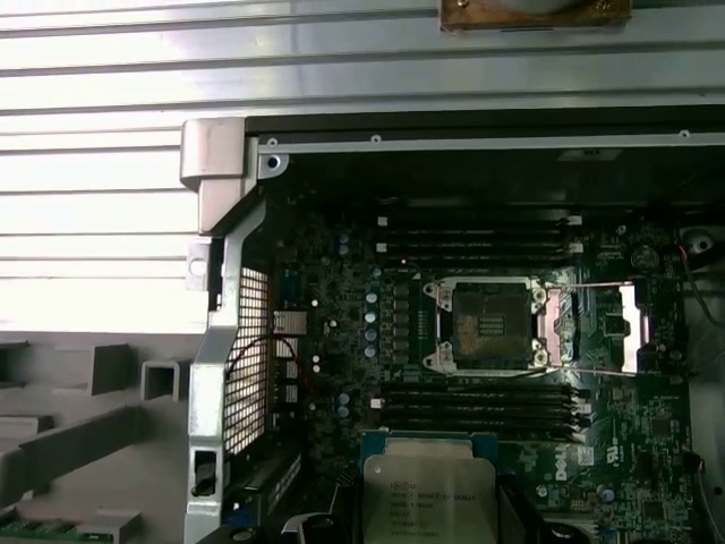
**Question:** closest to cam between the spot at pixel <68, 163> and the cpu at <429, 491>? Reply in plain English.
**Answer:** Of the spot at pixel <68, 163> and the cpu at <429, 491>, the one in front from the camera's view is the cpu at <429, 491>.

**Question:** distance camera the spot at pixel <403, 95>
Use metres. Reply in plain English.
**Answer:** The camera sees the spot at pixel <403, 95> at a depth of 0.378 metres.

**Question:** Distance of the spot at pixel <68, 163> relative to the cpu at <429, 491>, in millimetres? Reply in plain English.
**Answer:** Measured point to point, the cpu at <429, 491> and the spot at pixel <68, 163> are 423 millimetres apart.

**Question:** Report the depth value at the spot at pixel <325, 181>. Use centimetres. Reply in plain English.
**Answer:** The range from the camera to the spot at pixel <325, 181> is 26.9 centimetres.

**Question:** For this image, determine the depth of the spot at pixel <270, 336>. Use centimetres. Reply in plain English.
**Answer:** The spot at pixel <270, 336> appears at a camera distance of 31.5 centimetres.

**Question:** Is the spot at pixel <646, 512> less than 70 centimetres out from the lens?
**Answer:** yes

